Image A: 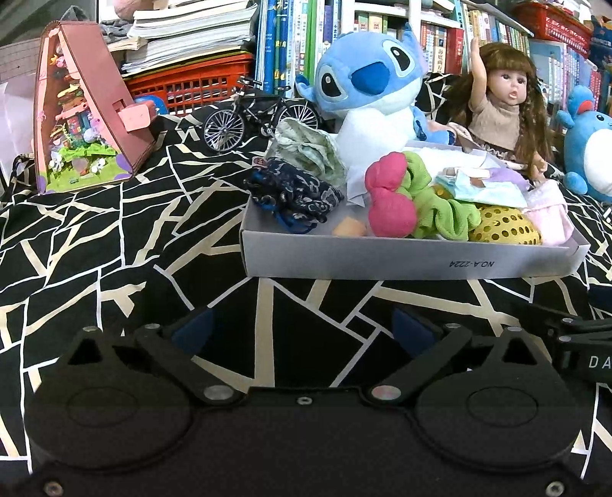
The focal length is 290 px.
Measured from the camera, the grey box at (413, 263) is 17 centimetres away.
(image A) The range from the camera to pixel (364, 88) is 30 centimetres.
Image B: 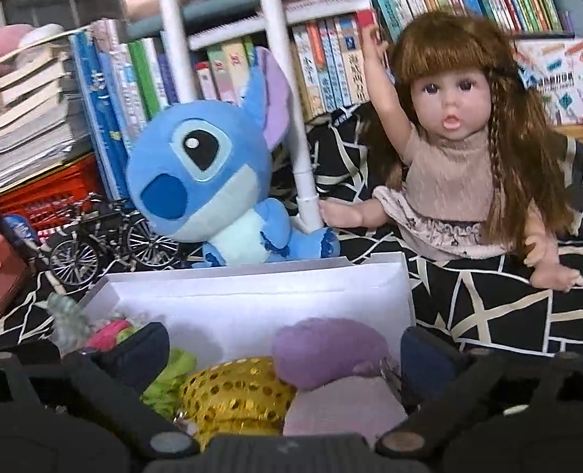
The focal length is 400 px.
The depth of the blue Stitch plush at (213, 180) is 32 centimetres.
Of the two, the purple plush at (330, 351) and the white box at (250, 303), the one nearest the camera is the purple plush.
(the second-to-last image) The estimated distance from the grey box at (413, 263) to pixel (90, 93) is 39 centimetres.
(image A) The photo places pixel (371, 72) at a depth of 29 centimetres.
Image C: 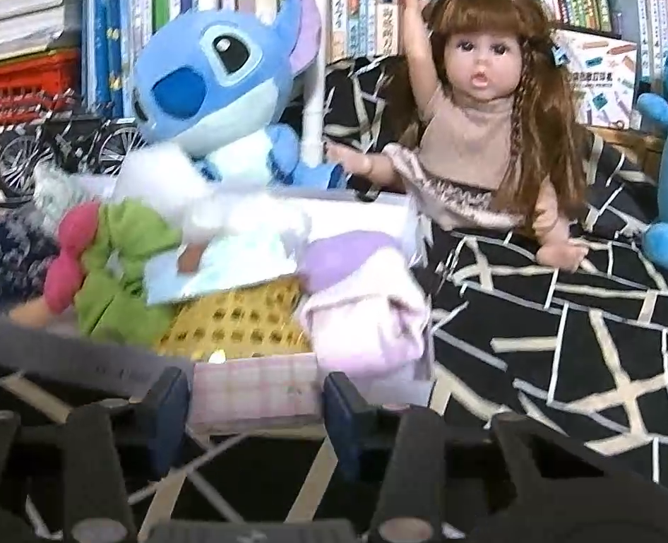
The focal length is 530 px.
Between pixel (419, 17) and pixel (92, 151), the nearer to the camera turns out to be pixel (419, 17).
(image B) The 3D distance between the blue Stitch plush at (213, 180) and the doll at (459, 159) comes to 21 centimetres.
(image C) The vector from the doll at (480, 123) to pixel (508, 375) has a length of 23 centimetres.
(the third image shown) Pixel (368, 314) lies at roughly 25 centimetres from the camera.
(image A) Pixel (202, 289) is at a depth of 17 centimetres.
